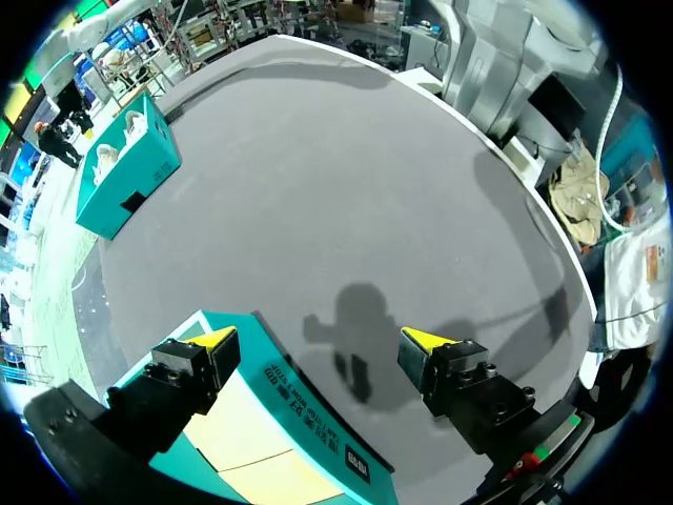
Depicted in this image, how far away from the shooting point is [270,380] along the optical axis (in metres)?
0.210

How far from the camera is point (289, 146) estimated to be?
15.89 inches

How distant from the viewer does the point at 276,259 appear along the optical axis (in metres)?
0.341

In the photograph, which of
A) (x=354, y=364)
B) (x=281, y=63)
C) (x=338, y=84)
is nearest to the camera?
(x=354, y=364)

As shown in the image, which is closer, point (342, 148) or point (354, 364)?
point (354, 364)

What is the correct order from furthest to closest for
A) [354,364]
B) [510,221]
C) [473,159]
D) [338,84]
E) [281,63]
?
[281,63], [338,84], [473,159], [510,221], [354,364]

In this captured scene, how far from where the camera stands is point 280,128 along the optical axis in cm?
42.2

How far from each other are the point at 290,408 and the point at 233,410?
163mm

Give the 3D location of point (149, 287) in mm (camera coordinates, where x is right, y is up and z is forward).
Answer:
(-364, -72, 338)

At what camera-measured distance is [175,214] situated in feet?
1.247

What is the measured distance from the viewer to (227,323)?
223mm

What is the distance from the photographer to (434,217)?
345 mm

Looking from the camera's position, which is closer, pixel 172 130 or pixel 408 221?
pixel 408 221

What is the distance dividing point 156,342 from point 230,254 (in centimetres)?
24.6

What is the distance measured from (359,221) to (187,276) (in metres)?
0.316

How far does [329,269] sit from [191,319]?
0.205 meters

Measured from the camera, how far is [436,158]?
380 mm

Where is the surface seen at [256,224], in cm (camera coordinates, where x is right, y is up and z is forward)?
(-12.4, 4.6, 36.0)

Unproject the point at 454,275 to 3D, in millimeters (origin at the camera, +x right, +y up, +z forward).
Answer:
(200, -37, 316)

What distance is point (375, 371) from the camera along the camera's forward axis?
28.4 cm

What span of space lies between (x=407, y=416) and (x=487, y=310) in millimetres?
213

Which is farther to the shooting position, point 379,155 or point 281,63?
point 281,63

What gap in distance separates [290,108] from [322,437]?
2.000 ft
